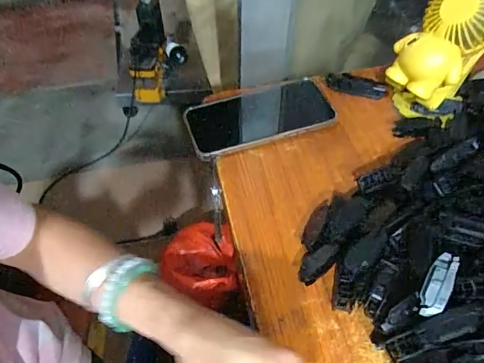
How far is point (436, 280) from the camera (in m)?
0.277
